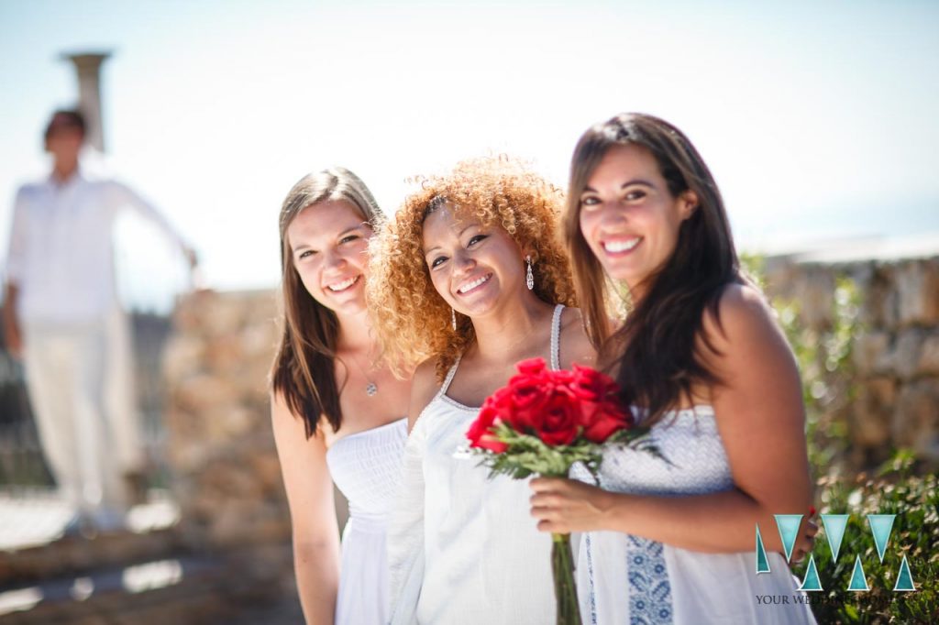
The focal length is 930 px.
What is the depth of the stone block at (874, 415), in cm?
528.5
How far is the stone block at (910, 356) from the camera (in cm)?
498.8
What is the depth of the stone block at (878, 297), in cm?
513.3
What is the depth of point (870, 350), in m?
5.188
